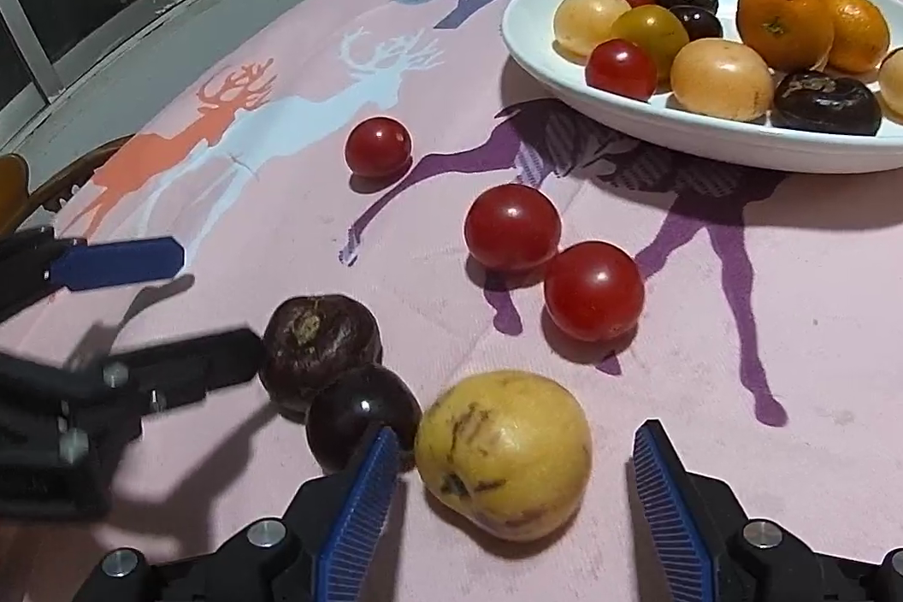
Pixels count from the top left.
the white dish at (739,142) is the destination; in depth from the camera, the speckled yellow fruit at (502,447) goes farther
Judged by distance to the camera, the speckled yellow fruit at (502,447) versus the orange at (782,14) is closer.
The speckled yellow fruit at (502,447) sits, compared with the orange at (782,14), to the left in the photo.
